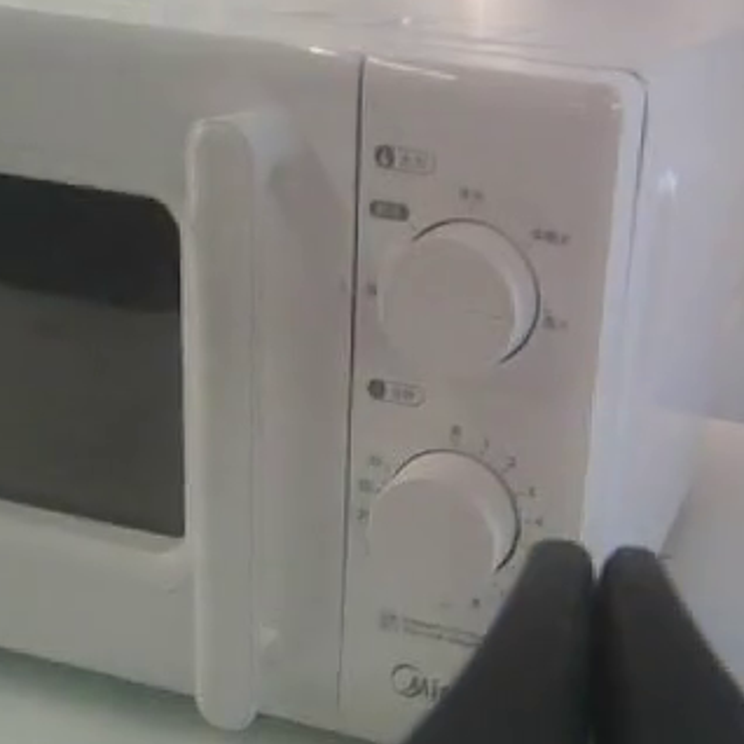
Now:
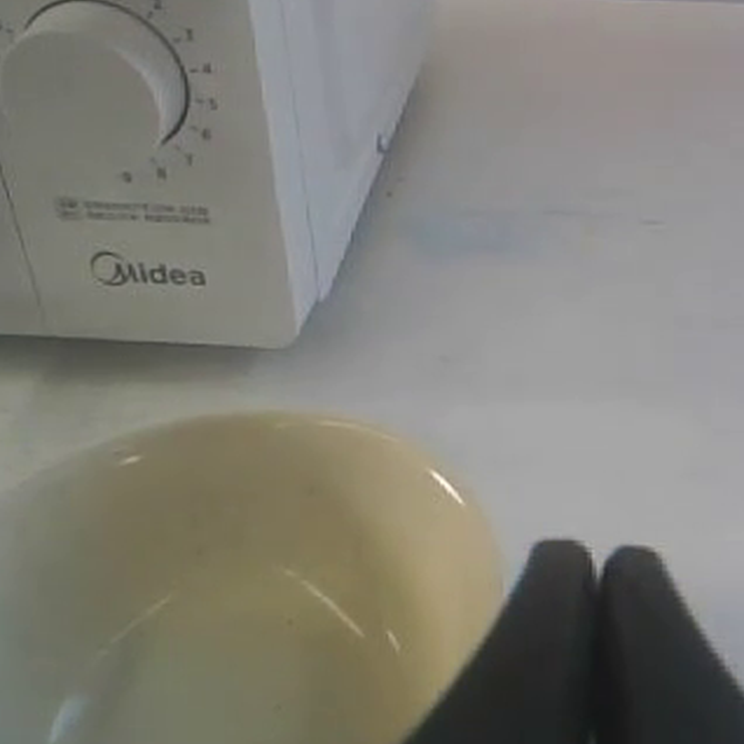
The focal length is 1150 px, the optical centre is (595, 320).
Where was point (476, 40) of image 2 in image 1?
[735, 472]
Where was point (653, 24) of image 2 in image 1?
out of view
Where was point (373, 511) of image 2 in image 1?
out of view
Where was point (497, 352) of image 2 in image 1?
out of view
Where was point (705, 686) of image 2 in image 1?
on the gripper
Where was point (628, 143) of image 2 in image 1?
out of view
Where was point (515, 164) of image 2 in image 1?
out of view
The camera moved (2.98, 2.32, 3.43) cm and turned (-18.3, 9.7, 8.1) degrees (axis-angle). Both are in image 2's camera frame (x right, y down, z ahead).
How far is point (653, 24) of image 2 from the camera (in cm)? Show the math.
Match in image 1: out of view, so can't triangulate
Estimated depth ≈ 67.5 cm
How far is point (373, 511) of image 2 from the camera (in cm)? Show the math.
Match in image 1: out of view, so can't triangulate
Estimated depth ≈ 29.3 cm
